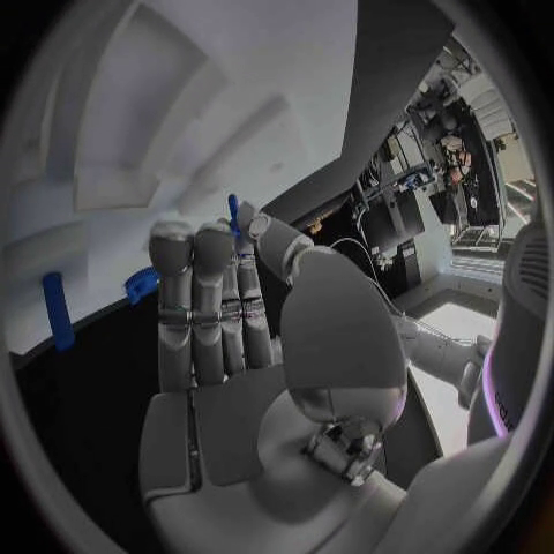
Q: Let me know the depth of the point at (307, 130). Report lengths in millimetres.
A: 108
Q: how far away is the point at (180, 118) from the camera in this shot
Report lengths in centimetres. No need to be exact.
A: 5
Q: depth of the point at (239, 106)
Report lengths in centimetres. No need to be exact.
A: 6
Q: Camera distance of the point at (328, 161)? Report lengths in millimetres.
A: 192
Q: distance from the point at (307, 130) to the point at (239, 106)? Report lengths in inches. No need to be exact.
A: 3
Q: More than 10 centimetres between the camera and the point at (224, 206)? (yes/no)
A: yes
